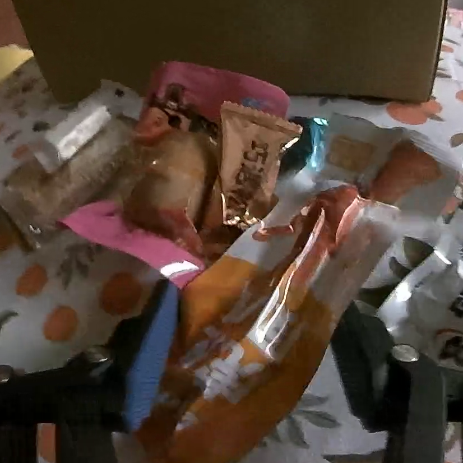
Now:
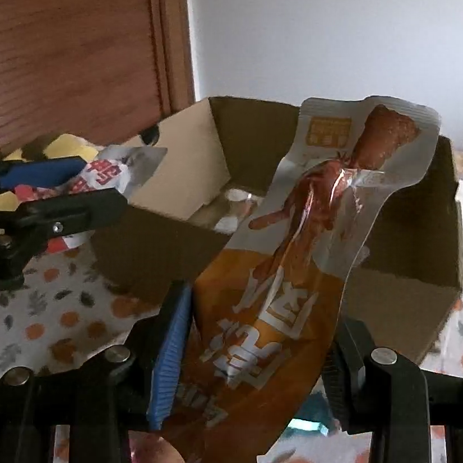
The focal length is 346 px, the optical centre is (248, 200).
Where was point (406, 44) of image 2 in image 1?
out of view
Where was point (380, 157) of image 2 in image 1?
moved
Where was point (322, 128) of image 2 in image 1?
moved
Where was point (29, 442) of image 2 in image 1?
on the gripper
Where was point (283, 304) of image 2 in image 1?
moved
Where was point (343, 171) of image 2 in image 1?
moved
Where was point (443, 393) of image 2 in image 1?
on the gripper
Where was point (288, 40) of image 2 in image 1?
out of view
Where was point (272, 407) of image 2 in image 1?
on the gripper
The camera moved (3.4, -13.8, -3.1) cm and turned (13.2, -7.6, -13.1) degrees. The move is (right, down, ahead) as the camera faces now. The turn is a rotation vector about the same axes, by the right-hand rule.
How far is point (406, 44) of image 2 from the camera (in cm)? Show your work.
In image 1: out of view, so can't triangulate
Depth ≈ 160.0 cm
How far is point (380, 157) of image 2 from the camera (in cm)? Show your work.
In image 1: it moved, so can't triangulate
Depth ≈ 13.1 cm
